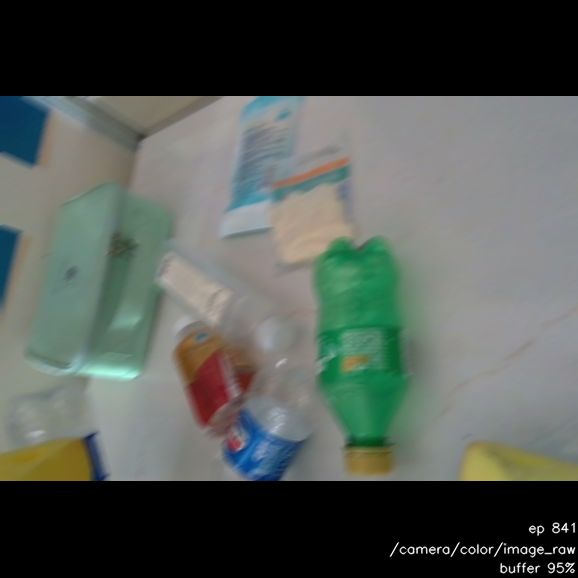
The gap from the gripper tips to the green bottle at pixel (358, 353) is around fifteen centimetres.
